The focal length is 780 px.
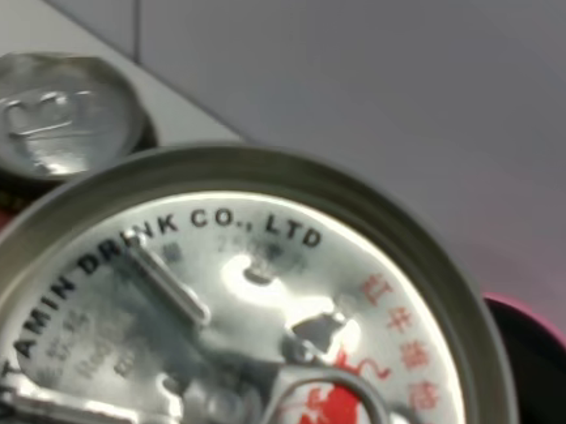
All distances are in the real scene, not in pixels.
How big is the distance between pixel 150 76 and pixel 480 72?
204mm

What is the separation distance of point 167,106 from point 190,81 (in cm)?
2.0

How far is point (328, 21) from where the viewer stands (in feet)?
1.036

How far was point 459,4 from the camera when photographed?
0.885ft

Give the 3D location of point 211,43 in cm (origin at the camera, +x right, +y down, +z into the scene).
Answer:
(-3.4, -8.0, 37.5)

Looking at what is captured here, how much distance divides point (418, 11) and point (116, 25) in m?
0.193

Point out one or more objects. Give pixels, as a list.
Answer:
- taller red can (52, 132)

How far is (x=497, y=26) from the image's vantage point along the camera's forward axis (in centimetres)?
26.5

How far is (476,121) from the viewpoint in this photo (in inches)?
11.70

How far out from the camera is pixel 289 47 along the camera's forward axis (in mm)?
341

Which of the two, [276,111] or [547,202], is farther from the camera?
[276,111]

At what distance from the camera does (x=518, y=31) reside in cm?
26.1

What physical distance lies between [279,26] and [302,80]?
0.026 metres

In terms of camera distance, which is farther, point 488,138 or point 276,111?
point 276,111

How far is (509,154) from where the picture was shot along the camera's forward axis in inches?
11.67

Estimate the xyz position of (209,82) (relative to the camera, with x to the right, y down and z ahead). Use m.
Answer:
(-0.037, -0.065, 0.395)

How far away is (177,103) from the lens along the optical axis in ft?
1.373
